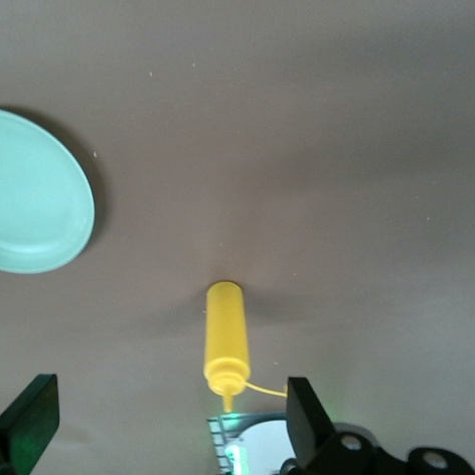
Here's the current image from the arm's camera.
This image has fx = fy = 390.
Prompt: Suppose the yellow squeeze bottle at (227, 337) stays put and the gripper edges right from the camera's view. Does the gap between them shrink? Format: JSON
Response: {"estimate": "yes"}

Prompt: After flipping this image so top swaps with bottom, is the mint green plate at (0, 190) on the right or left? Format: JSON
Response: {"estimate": "left"}

